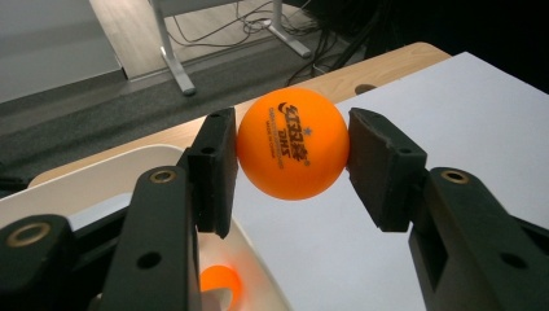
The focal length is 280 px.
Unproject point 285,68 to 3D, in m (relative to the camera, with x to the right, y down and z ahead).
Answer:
(0.071, -0.552, 1.769)

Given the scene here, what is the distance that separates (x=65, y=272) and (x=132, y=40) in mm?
2278

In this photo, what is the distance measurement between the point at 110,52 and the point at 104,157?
1411 millimetres

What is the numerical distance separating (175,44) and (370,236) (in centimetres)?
199.8

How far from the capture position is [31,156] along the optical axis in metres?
1.269

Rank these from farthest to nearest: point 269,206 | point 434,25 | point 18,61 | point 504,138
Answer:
point 18,61 > point 434,25 > point 504,138 > point 269,206

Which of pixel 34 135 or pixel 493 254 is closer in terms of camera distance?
pixel 493 254

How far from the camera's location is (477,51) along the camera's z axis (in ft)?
3.628

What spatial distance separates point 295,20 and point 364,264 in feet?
7.361

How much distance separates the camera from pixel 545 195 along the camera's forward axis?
358mm

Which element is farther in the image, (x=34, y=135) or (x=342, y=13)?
(x=342, y=13)

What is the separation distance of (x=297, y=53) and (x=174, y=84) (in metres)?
0.823

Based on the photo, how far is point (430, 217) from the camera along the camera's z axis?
76 millimetres

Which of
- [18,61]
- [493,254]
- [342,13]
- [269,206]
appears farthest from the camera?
[342,13]

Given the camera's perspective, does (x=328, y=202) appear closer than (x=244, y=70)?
Yes

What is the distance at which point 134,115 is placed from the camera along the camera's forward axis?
4.760 ft

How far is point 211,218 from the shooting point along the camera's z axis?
86 mm

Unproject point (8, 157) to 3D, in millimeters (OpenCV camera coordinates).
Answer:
(-1202, 8, 1262)

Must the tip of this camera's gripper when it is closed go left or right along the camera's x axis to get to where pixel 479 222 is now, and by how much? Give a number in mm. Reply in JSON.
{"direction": "right", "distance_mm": 41}

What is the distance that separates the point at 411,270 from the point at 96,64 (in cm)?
176.6

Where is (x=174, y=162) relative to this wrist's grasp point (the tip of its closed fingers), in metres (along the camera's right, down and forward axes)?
(-0.078, 0.010, 0.099)

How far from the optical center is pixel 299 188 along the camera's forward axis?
0.344 feet

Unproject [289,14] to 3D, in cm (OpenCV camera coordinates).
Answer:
(12.2, -113.4, 225.5)

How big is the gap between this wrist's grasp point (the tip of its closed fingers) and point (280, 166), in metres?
0.012

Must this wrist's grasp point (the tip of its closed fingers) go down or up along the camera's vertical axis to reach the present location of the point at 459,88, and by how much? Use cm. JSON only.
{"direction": "up", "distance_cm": 11.6}

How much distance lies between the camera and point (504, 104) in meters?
0.476

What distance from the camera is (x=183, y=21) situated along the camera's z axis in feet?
7.126
